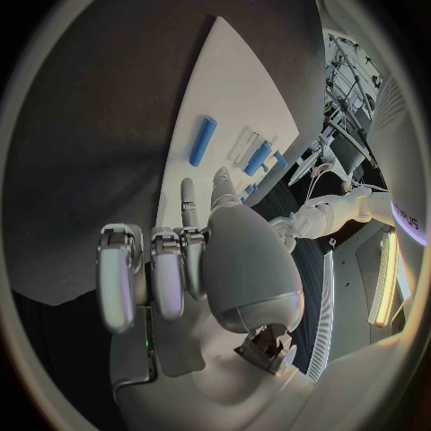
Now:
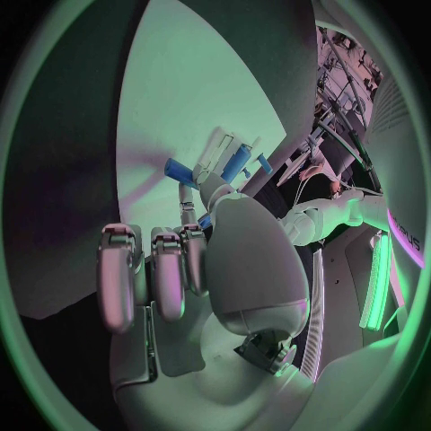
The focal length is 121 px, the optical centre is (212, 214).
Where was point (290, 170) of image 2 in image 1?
[301, 169]
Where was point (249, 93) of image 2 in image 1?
[271, 99]
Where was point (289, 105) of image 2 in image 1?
[301, 106]
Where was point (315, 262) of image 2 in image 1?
[326, 264]
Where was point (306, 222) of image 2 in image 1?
[317, 215]
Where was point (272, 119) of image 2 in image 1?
[287, 120]
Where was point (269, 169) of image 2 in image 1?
[285, 164]
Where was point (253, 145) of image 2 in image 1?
[272, 142]
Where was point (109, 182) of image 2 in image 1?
[158, 164]
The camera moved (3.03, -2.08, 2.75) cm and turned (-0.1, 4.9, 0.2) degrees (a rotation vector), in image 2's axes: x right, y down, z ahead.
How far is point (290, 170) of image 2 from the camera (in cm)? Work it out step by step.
Same point in image 1: (301, 169)
Lens distortion: too large to triangulate
Depth ≈ 140.5 cm
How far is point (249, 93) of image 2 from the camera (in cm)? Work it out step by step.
Same point in image 1: (271, 99)
Lens distortion: too large to triangulate
Depth ≈ 11.5 cm
